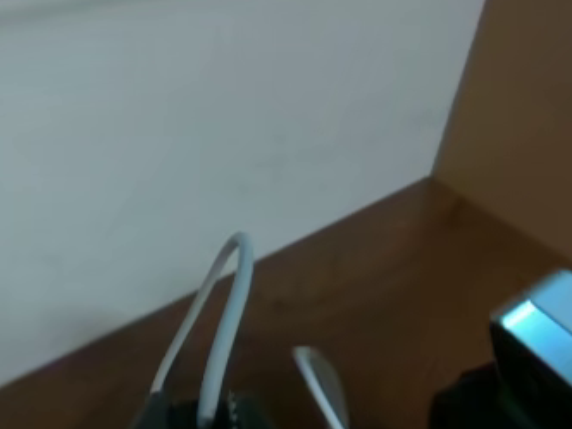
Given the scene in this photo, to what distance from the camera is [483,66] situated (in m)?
0.812

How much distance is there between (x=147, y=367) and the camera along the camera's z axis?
0.569 meters

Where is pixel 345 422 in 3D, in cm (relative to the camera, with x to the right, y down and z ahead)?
(5.7, 20.4, 55.7)

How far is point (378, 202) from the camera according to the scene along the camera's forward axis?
0.866m

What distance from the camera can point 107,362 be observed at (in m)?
0.564

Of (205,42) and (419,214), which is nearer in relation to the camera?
(205,42)

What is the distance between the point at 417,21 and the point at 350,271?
31.3 centimetres

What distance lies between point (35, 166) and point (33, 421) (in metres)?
0.248

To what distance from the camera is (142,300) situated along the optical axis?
1.998 feet

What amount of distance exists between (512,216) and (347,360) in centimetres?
38.6

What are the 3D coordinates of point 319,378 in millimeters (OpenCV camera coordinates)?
(33, 171, 592)

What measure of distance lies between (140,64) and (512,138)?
1.842ft

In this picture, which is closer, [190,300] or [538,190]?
[190,300]

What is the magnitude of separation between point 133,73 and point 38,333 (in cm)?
27.2

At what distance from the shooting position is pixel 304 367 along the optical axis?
1.935 ft

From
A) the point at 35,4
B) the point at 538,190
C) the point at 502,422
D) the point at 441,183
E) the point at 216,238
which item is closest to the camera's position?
the point at 502,422

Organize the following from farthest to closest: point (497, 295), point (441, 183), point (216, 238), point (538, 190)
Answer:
point (441, 183) → point (538, 190) → point (497, 295) → point (216, 238)

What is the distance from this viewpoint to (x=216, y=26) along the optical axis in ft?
1.605

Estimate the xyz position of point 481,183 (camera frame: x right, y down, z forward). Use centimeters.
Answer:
(28.4, -4.5, 87.8)

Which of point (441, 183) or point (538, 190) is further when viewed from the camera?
point (441, 183)

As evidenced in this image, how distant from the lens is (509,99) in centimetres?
80.3

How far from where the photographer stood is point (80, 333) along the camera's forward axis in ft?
1.849

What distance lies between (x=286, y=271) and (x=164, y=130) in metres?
0.282
